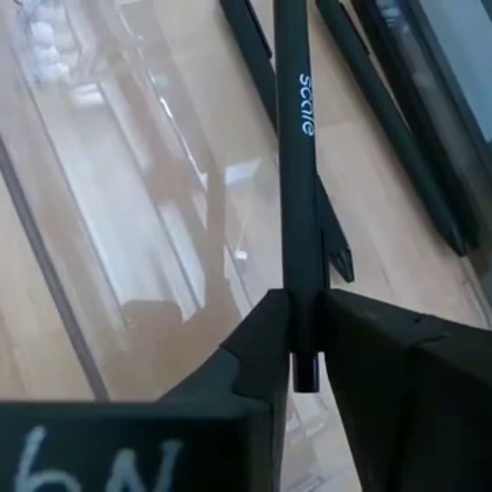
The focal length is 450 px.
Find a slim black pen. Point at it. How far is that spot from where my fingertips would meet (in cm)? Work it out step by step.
Where the fingertips would meet: at (302, 322), depth ≈ 10.9 cm
Slim black pen: at (297, 164), depth ≈ 11.5 cm
Ahead = object depth - fingertip depth = 11.5 - 10.9 = 0.6 cm
Right of the fingertips ≈ -0.1 cm
Down from the fingertips ≈ -4.0 cm
Distance = √(ahead² + right² + down²) = √(0.6² + (-0.1)² + (-4.0)²) = 4.0 cm
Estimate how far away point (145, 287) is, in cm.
17.2
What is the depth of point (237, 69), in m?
0.204
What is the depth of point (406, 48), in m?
0.222
